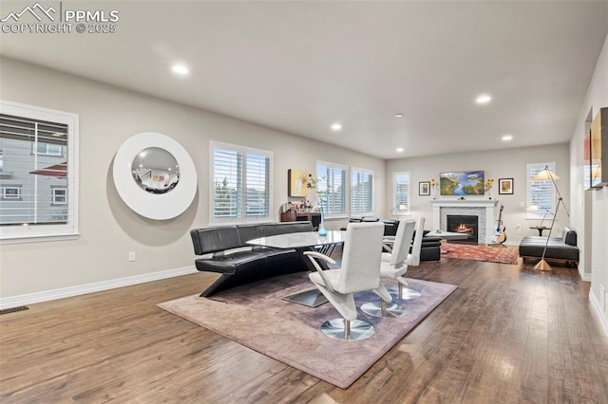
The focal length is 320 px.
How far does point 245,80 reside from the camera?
4121mm

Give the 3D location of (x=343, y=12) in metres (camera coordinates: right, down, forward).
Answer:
(0.33, -1.57, 2.63)

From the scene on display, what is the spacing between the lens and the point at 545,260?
20.1ft

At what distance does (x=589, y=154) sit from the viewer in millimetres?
3721

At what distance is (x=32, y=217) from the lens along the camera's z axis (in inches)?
143

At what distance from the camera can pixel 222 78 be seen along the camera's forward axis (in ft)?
13.3

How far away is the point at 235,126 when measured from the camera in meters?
5.96

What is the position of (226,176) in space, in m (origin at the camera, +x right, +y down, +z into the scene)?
(-1.40, -0.46, 5.75)

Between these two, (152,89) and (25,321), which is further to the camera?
(152,89)

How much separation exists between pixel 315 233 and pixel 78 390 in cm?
314

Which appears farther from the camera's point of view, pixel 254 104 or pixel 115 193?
pixel 254 104

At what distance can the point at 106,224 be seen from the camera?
14.0 feet

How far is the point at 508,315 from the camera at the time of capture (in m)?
3.26

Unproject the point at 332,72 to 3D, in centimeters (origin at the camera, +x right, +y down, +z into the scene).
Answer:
(34, -157, 386)

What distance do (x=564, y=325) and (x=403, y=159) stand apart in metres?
8.38

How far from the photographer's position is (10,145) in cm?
351

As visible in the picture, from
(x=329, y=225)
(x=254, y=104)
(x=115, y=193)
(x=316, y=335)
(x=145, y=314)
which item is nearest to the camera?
(x=316, y=335)

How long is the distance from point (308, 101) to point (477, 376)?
4.09m

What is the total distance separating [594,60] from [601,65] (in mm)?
290

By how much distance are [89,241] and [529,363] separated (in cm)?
479

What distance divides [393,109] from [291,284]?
10.9 ft

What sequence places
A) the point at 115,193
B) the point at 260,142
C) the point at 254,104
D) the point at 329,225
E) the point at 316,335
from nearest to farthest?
the point at 316,335 → the point at 115,193 → the point at 254,104 → the point at 260,142 → the point at 329,225

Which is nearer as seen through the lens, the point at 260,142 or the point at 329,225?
the point at 260,142
